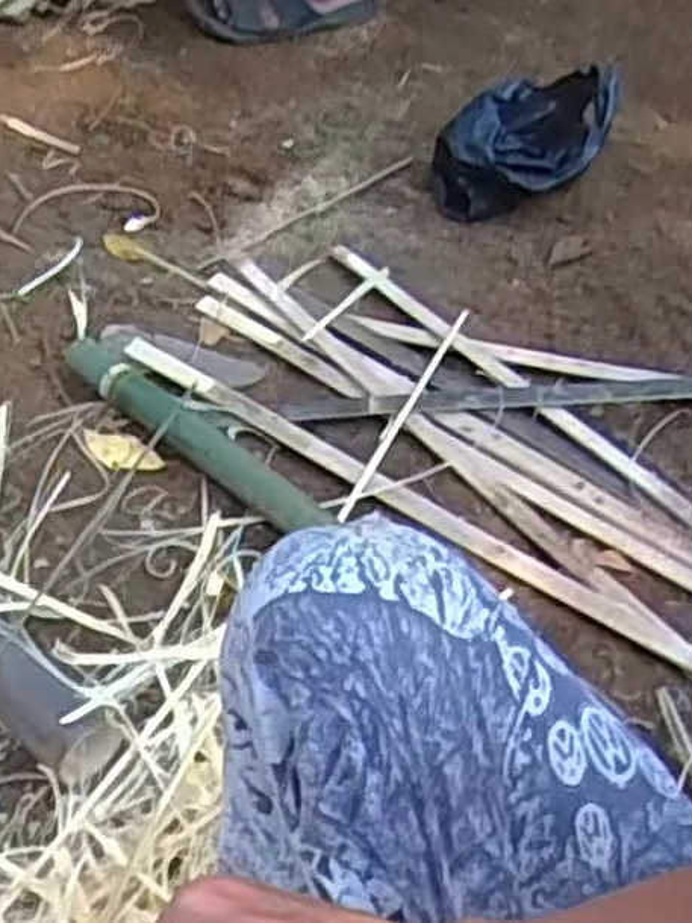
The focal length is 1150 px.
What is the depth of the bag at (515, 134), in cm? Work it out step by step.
Endpoints: (432, 176), (619, 95)
Real size ≈ 25.8 cm
Apparent size = sqrt((619 - 432)^2 + (176 - 95)^2) = 204 px
Distance from the camera = focal length * real size / apparent size = 1150 * 25.8 / 204 = 145.4 cm
